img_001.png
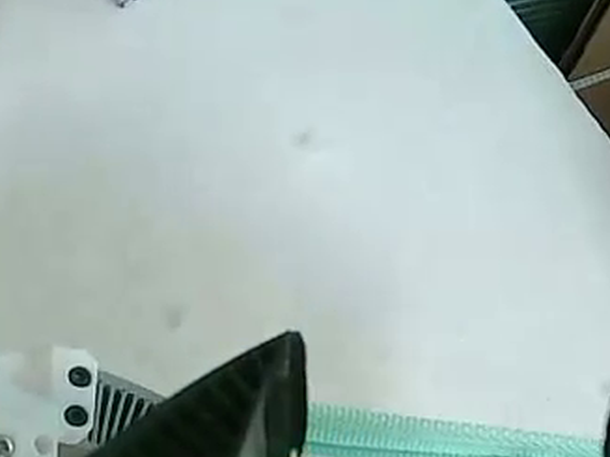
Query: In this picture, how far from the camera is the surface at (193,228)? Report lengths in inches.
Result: The depth is 17.2 in.
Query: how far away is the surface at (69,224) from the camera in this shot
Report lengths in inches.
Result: Roughly 16.5 in.
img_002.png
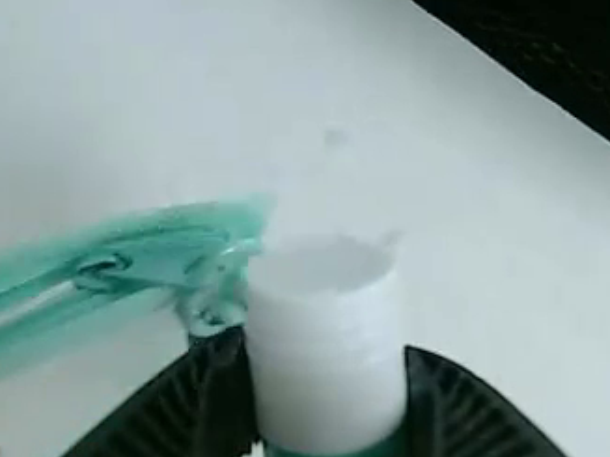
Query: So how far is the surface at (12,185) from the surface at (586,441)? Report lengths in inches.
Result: Somewhere around 12.3 in.
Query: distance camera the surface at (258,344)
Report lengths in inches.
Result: The surface at (258,344) sits about 4.9 in away.
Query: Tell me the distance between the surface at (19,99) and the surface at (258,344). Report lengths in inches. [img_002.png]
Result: Close to 14.0 in.
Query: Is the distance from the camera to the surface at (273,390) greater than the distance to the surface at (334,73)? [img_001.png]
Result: No.
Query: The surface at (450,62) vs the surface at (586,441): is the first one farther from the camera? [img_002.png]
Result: Yes.
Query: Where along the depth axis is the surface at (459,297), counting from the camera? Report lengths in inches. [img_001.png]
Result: Its depth is about 18.1 in.
